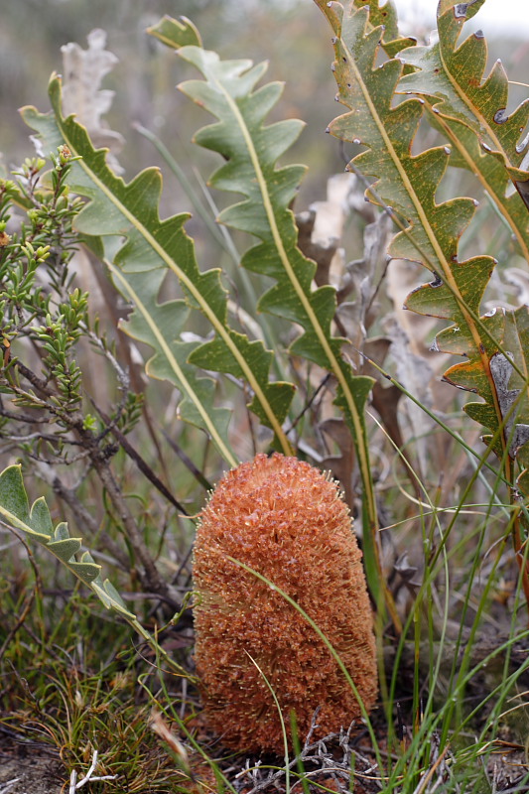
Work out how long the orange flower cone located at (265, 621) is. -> 11.3cm
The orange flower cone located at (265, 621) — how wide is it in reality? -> 6.4cm
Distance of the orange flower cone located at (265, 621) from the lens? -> 38.1cm
